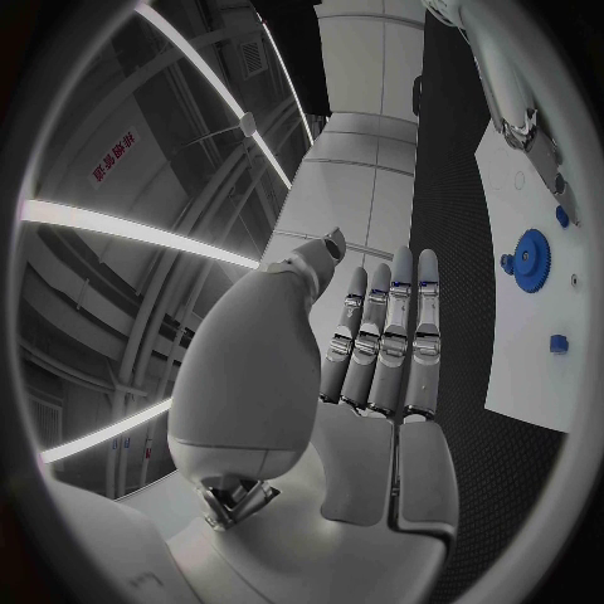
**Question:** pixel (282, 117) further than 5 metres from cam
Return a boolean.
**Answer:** false

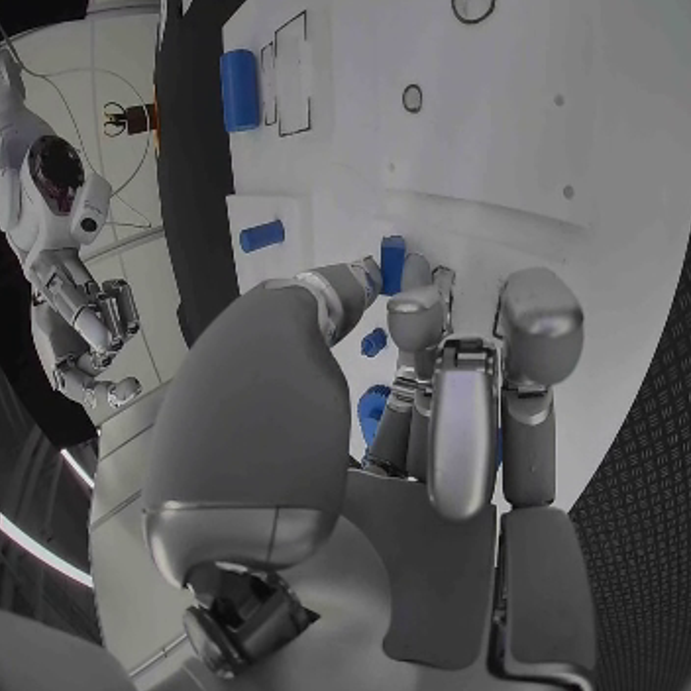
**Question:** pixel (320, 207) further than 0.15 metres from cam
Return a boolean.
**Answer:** true

